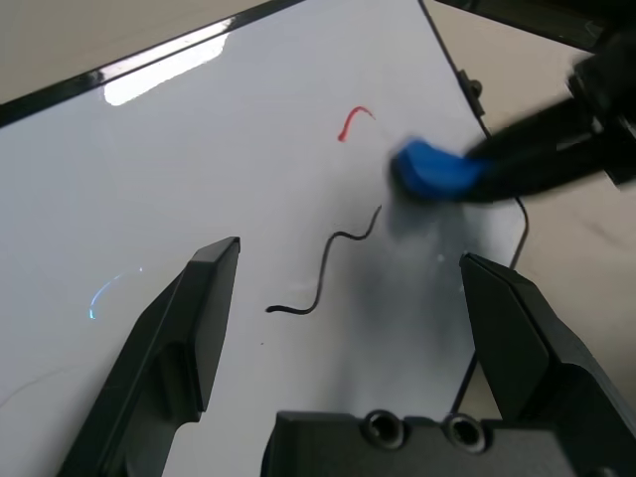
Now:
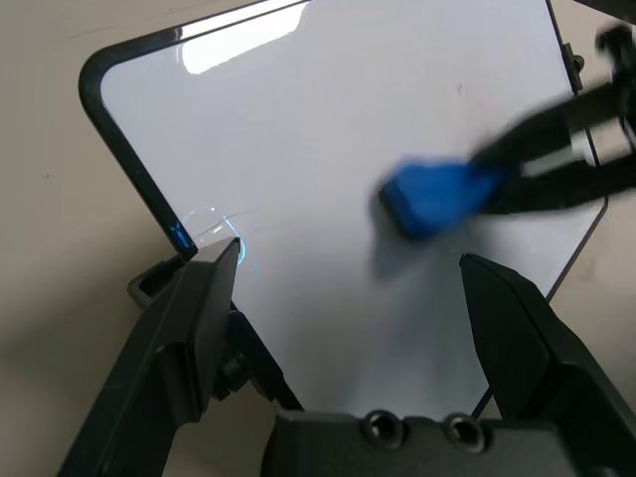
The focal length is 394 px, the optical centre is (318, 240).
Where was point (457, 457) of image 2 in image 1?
on the gripper
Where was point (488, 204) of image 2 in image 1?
moved
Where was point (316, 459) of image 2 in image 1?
on the gripper
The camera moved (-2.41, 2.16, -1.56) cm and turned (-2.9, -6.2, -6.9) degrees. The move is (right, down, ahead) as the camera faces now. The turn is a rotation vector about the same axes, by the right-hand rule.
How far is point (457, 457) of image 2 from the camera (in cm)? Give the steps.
Same point in image 1: it moves with the camera, so can't triangulate
Depth by eye ~ 5.6 cm
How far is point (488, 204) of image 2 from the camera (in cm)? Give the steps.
Same point in image 1: it moved, so can't triangulate
Depth by eye ~ 17.9 cm
